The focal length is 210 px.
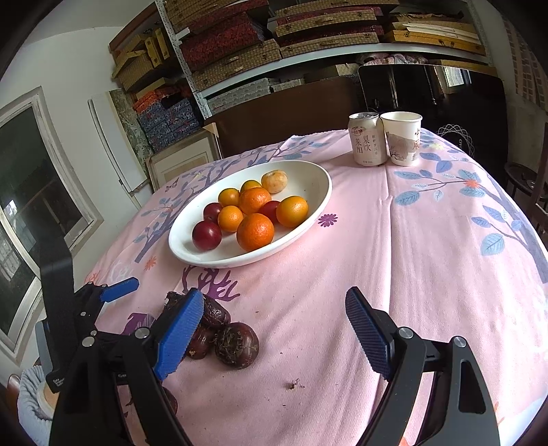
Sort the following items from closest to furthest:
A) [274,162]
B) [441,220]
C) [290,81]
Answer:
[441,220] → [274,162] → [290,81]

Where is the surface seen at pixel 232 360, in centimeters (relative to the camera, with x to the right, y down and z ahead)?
(-3.4, 10.0, 14.5)

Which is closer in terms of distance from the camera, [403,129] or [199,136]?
[403,129]

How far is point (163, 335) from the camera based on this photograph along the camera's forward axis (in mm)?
69

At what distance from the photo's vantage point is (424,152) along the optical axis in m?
0.30

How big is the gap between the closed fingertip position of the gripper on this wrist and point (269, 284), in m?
0.09

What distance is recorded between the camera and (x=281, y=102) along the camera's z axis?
0.98 metres

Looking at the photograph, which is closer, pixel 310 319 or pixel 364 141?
pixel 310 319

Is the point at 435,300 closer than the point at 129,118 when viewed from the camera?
Yes

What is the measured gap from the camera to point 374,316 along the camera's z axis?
0.269 feet

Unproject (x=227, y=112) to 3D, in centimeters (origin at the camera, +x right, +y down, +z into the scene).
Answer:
(-28.0, -71.7, 107.4)

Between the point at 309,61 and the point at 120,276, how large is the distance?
123.7 centimetres

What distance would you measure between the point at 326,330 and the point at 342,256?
8.4 cm

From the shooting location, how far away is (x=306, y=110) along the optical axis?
0.98 m

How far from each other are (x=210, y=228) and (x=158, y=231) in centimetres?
22.2

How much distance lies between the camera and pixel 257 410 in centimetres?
12.0

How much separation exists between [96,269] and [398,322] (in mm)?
593

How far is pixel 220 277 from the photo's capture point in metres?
0.25

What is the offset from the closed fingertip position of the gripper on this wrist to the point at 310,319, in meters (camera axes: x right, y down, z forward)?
(0.030, 0.038, 0.044)

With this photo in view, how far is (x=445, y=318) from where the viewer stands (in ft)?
0.39

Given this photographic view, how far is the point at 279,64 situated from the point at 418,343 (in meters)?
1.23

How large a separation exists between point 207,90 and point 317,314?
4.333 ft

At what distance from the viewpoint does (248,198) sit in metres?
0.28

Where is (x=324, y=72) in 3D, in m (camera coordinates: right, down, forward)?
(0.273, -0.900, 0.900)

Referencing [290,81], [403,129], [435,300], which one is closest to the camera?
[435,300]

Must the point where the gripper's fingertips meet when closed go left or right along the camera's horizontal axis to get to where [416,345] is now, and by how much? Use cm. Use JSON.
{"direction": "right", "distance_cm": 5.4}

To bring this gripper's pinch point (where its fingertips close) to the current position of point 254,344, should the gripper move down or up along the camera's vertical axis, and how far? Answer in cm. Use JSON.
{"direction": "down", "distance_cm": 5.4}
